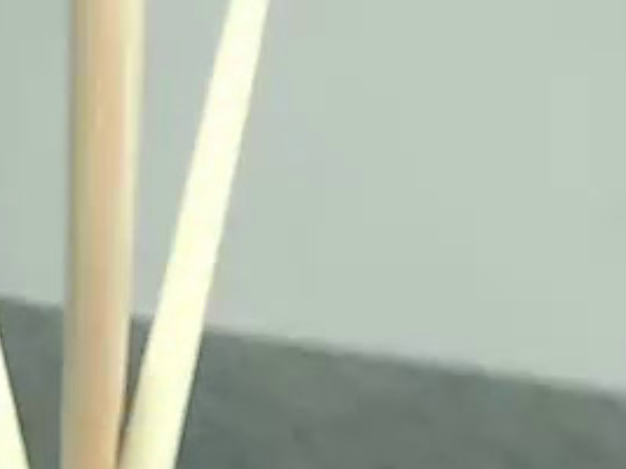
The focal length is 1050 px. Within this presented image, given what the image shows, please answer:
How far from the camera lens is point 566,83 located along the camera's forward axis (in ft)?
1.31

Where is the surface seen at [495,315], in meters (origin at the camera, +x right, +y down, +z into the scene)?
(0.078, 0.035, 0.467)

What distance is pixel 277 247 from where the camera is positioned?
44.9 cm

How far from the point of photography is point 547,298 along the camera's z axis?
460 millimetres

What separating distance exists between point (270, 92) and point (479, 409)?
17.0 centimetres

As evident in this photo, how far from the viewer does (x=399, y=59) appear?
1.291 feet

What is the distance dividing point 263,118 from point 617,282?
0.16m

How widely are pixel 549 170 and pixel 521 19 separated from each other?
65 mm

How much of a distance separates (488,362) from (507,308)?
3.1 centimetres

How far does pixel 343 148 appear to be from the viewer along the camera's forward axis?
0.42m

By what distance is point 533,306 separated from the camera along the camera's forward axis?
46.3 cm

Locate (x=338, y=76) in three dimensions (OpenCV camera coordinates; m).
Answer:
(0.009, -0.057, 0.398)

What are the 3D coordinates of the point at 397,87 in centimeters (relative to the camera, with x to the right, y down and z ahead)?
(3.0, -5.3, 40.1)

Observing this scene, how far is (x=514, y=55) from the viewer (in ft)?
1.28

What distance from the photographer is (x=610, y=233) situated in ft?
1.44

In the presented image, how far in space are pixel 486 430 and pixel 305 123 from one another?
0.16 meters

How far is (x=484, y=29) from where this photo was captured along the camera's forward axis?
1.265ft

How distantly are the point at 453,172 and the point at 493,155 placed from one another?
16 millimetres
